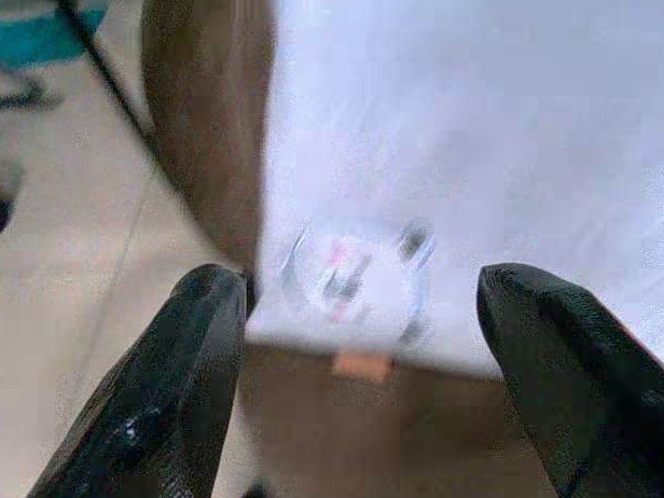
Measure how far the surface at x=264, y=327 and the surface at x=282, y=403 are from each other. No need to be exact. about 6 centimeters
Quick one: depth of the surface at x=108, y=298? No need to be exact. about 82 centimeters
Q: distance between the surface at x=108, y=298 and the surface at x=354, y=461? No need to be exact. about 69 centimeters
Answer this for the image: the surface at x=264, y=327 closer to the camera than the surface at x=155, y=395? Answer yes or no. no
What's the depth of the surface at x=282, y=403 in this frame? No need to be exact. about 32 centimeters
